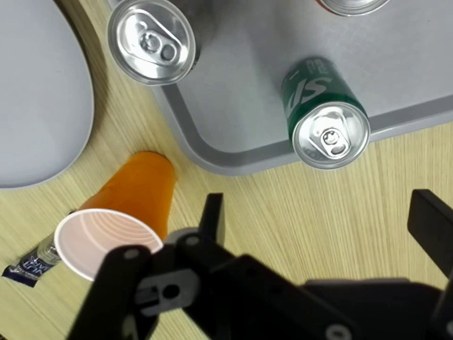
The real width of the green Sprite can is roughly 2.1 inches.
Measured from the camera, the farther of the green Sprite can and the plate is the plate.
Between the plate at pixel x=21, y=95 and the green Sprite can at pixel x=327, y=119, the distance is 11.8 inches.
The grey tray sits 12.4 inches from the camera.
